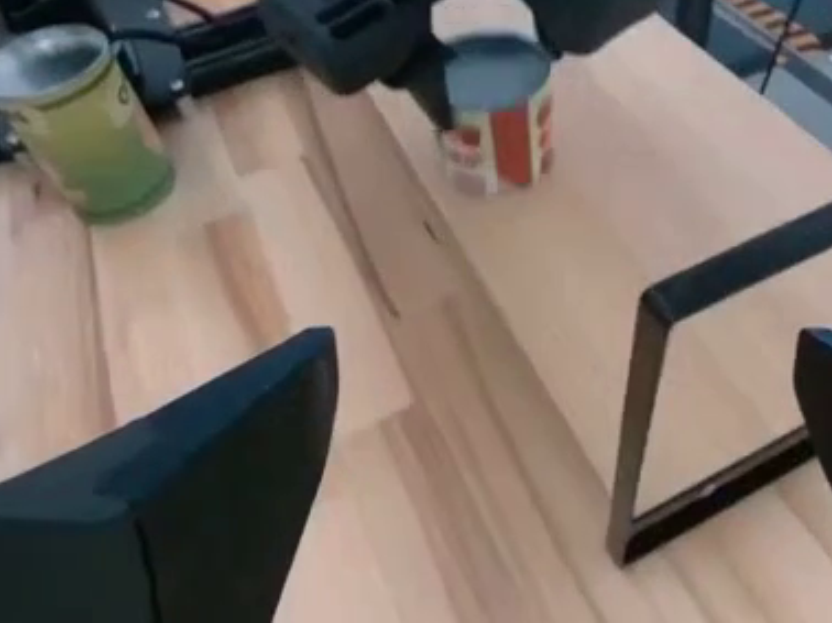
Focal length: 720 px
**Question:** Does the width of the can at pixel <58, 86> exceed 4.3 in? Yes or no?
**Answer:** No.

